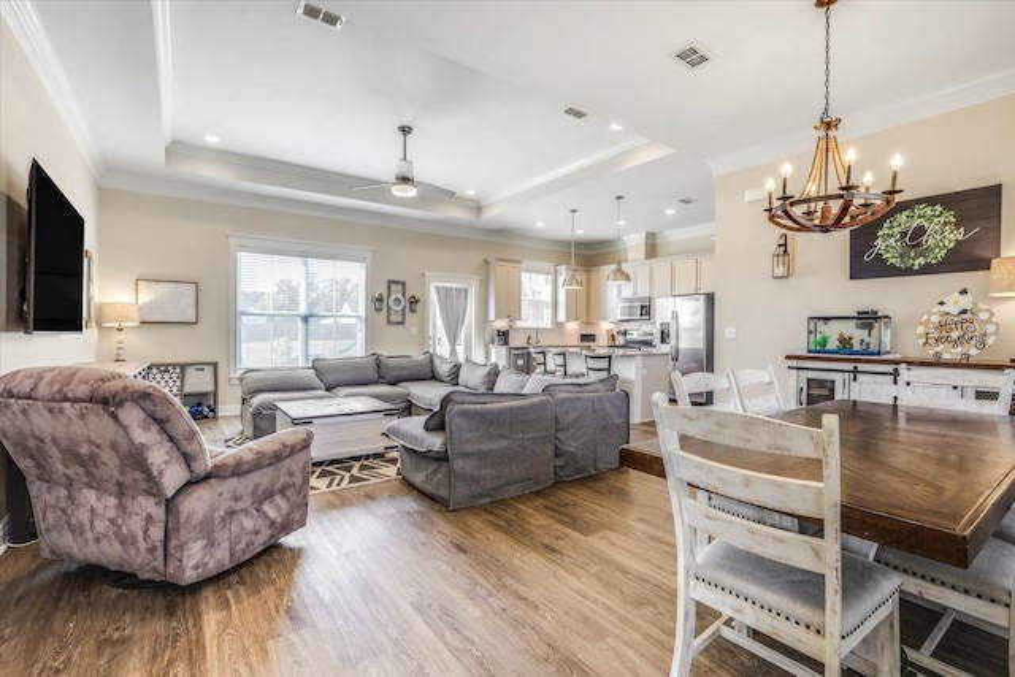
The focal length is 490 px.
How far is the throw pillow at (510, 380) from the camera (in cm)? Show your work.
Edge pixels: (496, 379), (523, 388)
Real size ~ 27.5 cm
Size in pixels = sqrt((523 - 496)**2 + (388 - 379)**2) = 28 px
Depth = focal length * real size / size in pixels = 490 * 27.5 / 28 = 481.2 cm
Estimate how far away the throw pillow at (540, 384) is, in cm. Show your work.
Edge pixels: (527, 379), (567, 379)
Real size ~ 32.9 cm
Size in pixels = 567 - 527 = 40 px
Depth = focal length * real size / size in pixels = 490 * 32.9 / 40 = 403.0 cm
